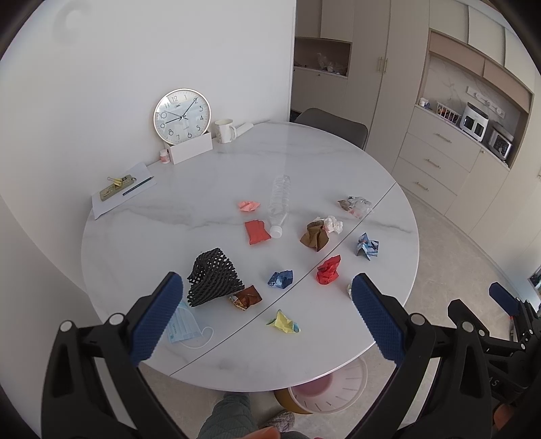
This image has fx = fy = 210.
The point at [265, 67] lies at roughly 90.9 cm from the camera.
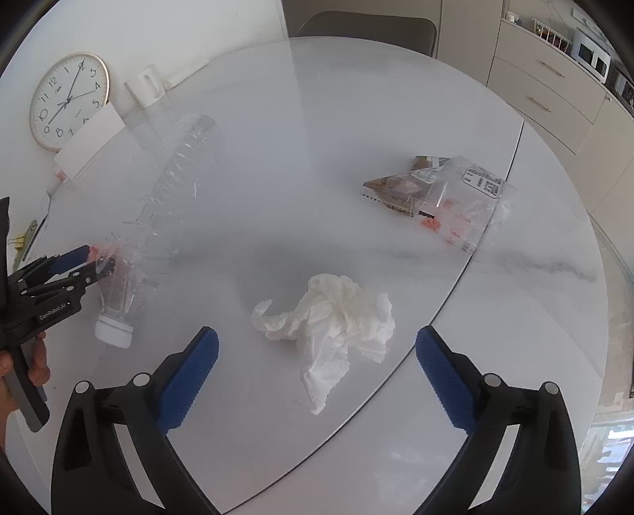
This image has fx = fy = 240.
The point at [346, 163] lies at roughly 21.1 cm from the camera.
